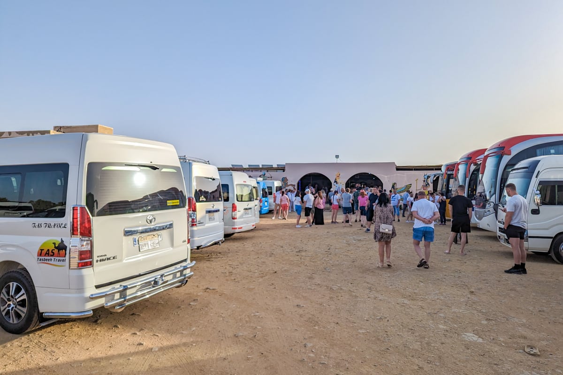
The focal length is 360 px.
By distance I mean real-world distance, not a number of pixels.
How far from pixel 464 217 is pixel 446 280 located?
127 inches

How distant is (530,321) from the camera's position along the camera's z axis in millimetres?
4859

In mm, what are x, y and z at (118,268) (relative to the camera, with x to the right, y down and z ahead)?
(-1988, 987, 4328)

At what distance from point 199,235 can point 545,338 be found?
651cm

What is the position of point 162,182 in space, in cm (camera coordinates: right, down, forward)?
(-176, -7, 522)

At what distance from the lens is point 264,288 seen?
21.0ft

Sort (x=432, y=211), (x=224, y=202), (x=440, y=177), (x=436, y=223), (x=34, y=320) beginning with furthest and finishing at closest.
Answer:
1. (x=440, y=177)
2. (x=436, y=223)
3. (x=224, y=202)
4. (x=432, y=211)
5. (x=34, y=320)

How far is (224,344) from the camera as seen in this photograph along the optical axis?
4184mm

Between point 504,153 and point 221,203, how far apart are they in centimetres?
1035

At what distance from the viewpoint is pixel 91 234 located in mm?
4047

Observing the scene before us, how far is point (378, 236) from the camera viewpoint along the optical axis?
25.7 feet

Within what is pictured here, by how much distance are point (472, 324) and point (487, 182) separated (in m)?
10.5

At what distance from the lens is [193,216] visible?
8.18 metres

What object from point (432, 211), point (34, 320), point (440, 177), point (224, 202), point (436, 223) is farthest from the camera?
point (440, 177)

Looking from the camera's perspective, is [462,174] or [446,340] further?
[462,174]

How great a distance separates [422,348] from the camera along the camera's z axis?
406cm

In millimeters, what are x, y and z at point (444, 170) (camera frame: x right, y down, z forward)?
(12321, -1262, 26906)

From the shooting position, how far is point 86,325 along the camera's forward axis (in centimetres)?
477

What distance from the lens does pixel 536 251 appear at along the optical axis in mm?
8812

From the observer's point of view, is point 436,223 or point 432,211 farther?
point 436,223

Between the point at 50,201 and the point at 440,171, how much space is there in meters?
29.1

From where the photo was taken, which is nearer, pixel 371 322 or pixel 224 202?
pixel 371 322

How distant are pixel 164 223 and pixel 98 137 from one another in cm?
147
